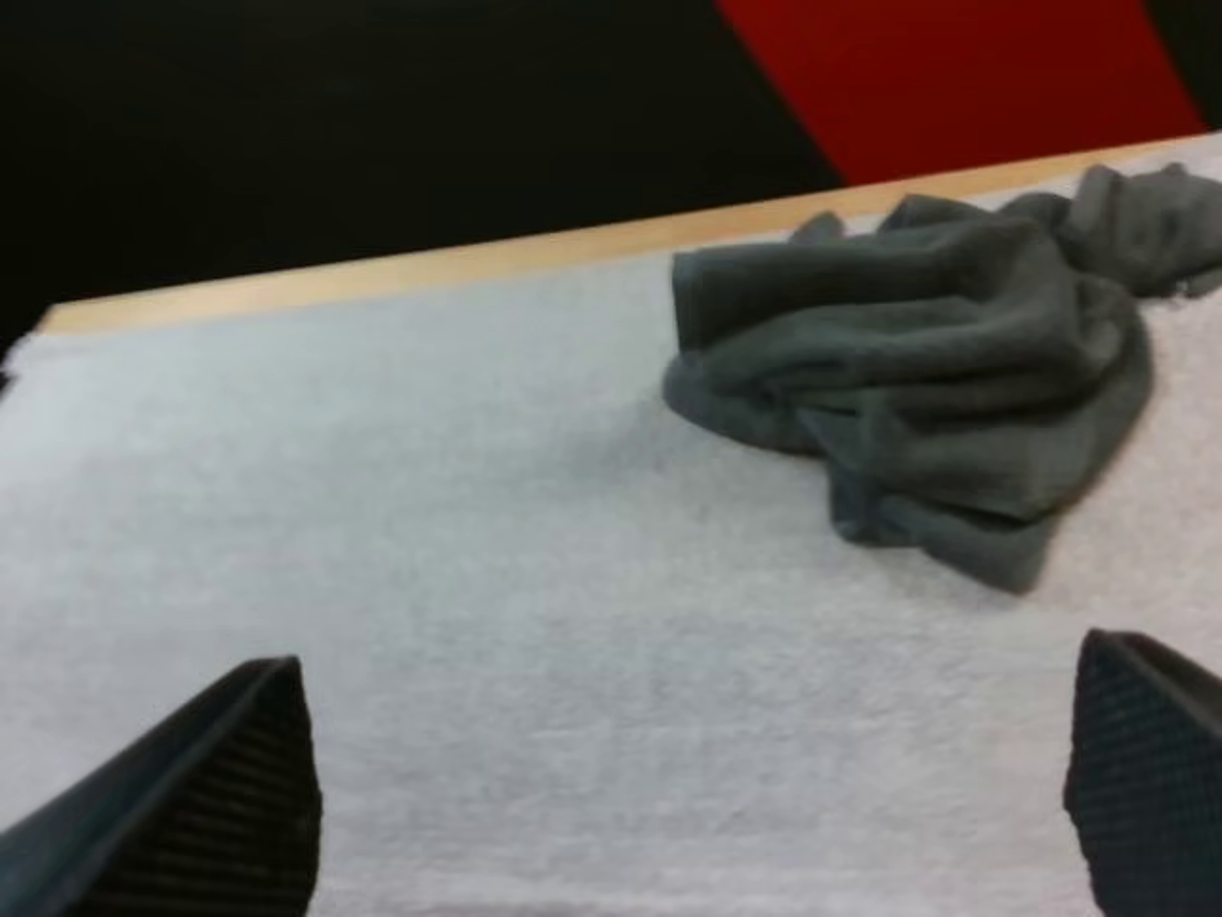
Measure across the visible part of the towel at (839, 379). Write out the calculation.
Physical size ≈ 24.6 cm
Opposite edges: (665, 379), (1150, 379)
Apparent size = 1150 - 665 = 485 px
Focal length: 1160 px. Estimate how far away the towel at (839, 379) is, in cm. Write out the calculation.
Depth = focal length · physical size / apparent size = 1160 · 24.6 / 485 = 58.8 cm
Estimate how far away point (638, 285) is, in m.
0.751
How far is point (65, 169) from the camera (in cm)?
127.3
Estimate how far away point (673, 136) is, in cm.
105.9
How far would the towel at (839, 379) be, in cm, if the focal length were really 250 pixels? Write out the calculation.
Depth = focal length · physical size / apparent size = 250 · 24.6 / 485 = 12.7 cm
